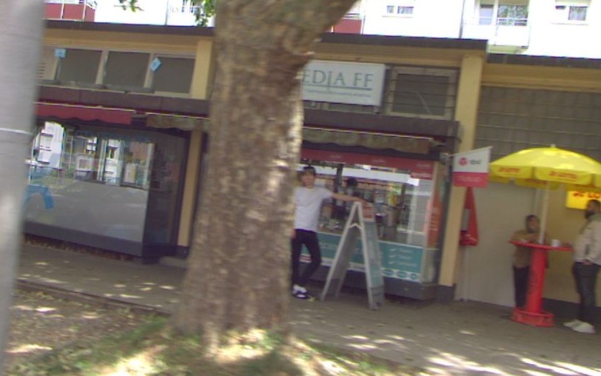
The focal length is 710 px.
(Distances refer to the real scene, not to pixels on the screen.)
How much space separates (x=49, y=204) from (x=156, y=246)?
228cm

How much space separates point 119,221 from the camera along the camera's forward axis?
38.6 feet

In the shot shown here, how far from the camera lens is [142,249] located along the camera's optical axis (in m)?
11.4

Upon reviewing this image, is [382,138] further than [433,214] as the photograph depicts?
No

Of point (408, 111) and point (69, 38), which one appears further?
point (69, 38)

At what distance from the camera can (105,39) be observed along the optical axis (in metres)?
13.2

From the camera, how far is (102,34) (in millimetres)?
12980

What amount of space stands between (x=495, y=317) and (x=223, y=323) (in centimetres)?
643

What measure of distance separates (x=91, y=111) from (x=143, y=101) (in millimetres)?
1202

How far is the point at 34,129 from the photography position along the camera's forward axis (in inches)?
112

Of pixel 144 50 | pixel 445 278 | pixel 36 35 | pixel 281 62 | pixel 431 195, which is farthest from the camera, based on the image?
pixel 144 50

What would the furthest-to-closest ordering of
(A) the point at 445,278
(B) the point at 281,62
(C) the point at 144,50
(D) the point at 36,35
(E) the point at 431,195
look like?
(C) the point at 144,50 > (A) the point at 445,278 > (E) the point at 431,195 > (B) the point at 281,62 > (D) the point at 36,35

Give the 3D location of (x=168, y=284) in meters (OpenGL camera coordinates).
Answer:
(-1.86, -1.31, -9.80)

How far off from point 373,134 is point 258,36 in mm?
5707

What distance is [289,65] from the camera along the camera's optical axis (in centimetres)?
515

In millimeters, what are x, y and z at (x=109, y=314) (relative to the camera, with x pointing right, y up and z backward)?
(-2148, -1374, -7764)

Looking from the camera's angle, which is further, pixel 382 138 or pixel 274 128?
pixel 382 138

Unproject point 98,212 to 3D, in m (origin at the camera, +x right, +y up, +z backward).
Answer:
(-3.50, -0.41, -11.96)

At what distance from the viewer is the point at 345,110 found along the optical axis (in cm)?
1204

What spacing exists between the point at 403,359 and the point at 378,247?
368cm

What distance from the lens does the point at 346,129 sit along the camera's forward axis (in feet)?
35.4

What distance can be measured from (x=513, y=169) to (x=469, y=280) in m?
2.69

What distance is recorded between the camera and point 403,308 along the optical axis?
34.1ft
